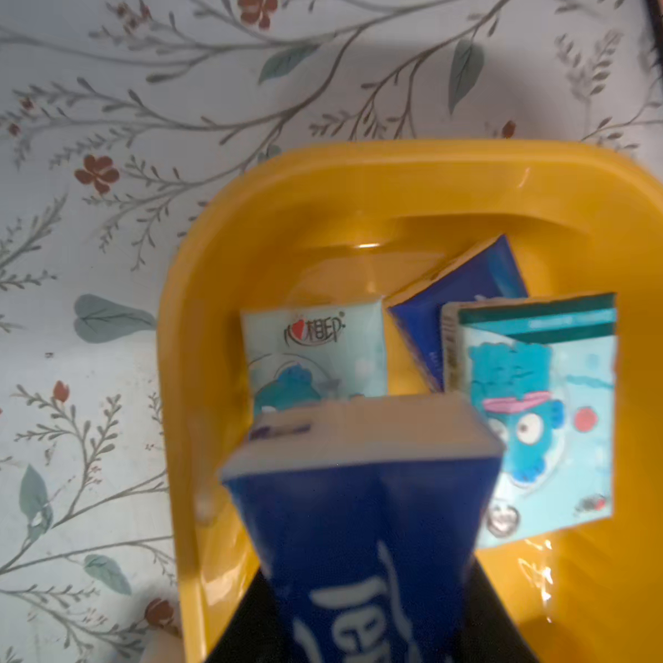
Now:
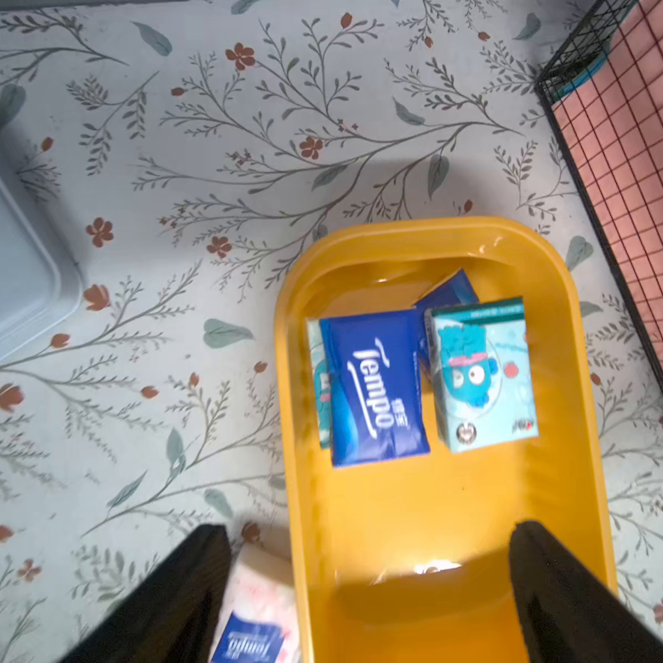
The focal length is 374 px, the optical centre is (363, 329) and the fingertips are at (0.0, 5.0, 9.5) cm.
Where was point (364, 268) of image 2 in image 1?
[340, 223]
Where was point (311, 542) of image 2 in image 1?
out of view
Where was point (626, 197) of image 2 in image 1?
out of view
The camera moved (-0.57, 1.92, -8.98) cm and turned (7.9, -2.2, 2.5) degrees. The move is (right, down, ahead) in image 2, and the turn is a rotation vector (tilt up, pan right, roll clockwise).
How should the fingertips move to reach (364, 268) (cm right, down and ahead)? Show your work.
Match in image 1: (340, 223)
Lens distortion: small
Without the rotation = (340, 223) rotated by (-7.9, 2.2, -2.5) degrees = (351, 278)
Shift in x = 351 - 364 = -13 px
Pixels from centre = 351 - 363 = -12 px
Depth = (focal length × move right - pixels from centre × move ahead) / shift = (374 × (-0.57) - (-12) × (-8.98)) / (-13) = (-213.18 - 107.76) / (-13) = -320.94 / (-13) = 24.7 cm
Right of the camera ≈ 0.1 cm
Down from the camera ≈ -3.8 cm
Offset = (right, down, depth) - fingertips = (0.1, -3.8, 24.7) - (0.0, 5.0, 9.5) = (0.1, -8.8, 15.2) cm
If I closed now, would that point be between the fingertips? no
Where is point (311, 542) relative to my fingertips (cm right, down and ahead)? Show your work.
Match in image 1: out of view, so can't triangulate
Depth by eye ≈ 19.6 cm
Right of the camera ≈ -2.7 cm
Down from the camera ≈ 10.4 cm
Offset = (right, down, depth) - fingertips = (-2.7, 10.4, 19.6) - (0.0, 5.0, 9.5) = (-2.7, 5.4, 10.1) cm
If I closed now, would that point be between the fingertips? no
